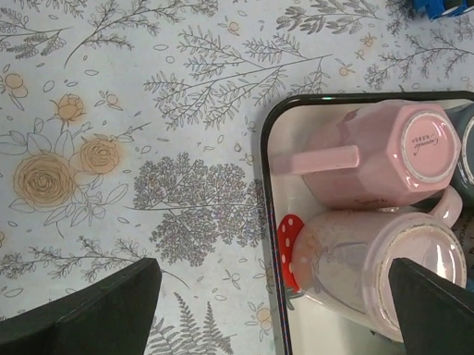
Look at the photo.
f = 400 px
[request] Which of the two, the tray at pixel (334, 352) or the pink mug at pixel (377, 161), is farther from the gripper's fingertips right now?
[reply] the tray
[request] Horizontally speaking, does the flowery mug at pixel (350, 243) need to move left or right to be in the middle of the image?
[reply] left
